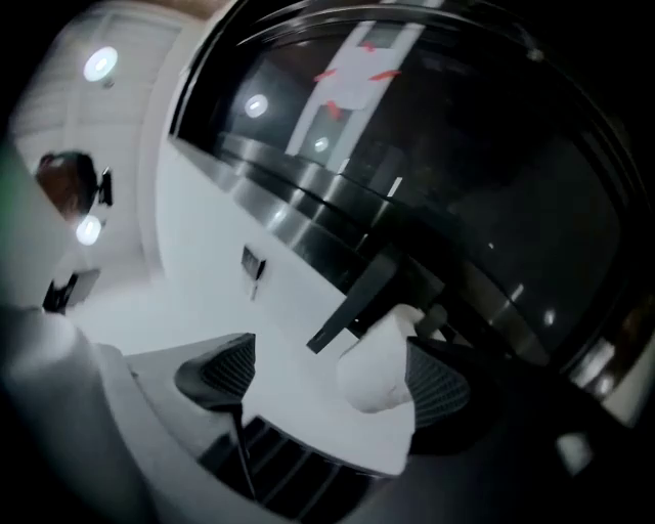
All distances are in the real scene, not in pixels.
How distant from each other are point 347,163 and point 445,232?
34.0cm

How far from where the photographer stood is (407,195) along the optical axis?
1.192ft

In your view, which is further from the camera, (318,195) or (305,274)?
(318,195)

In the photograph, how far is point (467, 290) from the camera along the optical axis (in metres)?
0.324

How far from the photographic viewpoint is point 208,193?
534mm

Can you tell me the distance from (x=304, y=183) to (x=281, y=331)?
19.35 inches

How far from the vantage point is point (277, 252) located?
379 mm

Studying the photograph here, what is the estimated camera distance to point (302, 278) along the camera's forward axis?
353mm

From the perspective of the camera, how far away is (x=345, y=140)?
405 millimetres

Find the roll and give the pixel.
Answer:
(381, 363)

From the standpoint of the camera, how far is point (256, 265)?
1.376ft

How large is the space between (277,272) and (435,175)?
1.587 ft

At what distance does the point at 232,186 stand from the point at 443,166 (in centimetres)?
55.2

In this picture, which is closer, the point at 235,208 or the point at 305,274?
the point at 305,274

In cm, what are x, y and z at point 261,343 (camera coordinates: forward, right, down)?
(52.7, -25.7, 31.5)

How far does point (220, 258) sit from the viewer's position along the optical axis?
0.552m

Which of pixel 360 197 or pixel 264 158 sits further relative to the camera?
pixel 264 158

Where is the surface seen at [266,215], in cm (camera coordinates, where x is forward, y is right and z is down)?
(30.9, -13.1, -9.8)
